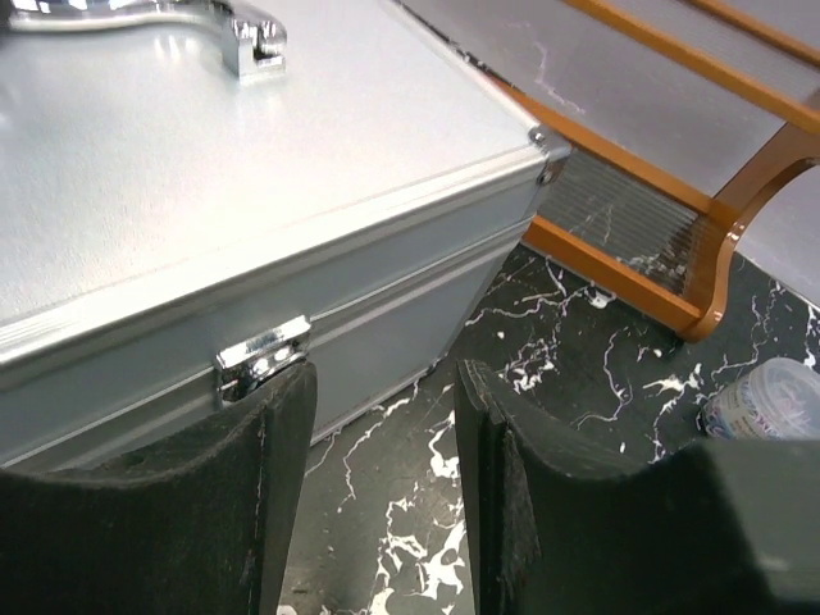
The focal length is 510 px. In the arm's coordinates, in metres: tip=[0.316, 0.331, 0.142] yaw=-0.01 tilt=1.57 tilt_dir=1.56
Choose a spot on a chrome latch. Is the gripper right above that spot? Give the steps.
Chrome latch: at (263, 352)
Where the gripper would land: (327, 505)
Gap right in the image ≈ -0.035 m
Gap up in the image ≈ -0.001 m
Image right, in the arm's axes = (cos(yaw), sin(yaw)) = (cos(-0.01), sin(-0.01)) = (1.000, -0.010)
Image up, in the arm's axes = (-sin(yaw), cos(yaw)) = (0.010, 1.000)
Move = gap right × image right + gap up × image up = -0.035 × (1.000, -0.010) + (-0.001) × (0.010, 1.000) = (-0.035, -0.001) m
New position = tip + move = (0.316, 0.331) + (-0.035, -0.001) = (0.281, 0.330) m
Length of the move = √((-0.035)² + (-0.001)²) = 0.035 m
Lined up (within 0.02 m)? 0.035 ≥ 0.02, so no
